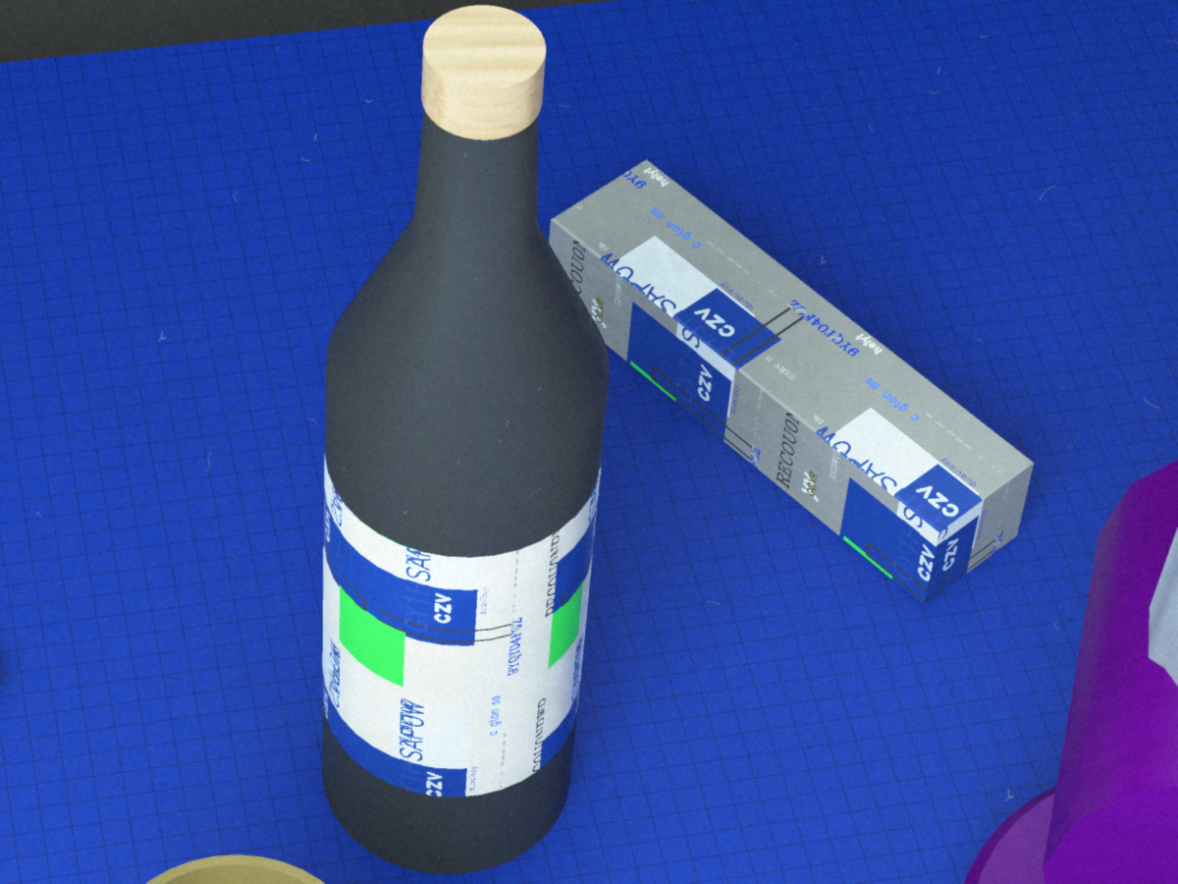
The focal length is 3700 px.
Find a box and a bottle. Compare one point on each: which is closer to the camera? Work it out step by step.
Box: at (791, 382), depth ~ 119.3 cm
Bottle: at (460, 486), depth ~ 97.1 cm
Compare the depths: 97.1 < 119.3
Closer to the camera: bottle
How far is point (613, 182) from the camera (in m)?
1.248
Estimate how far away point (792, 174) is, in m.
1.310
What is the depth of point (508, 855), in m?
1.107
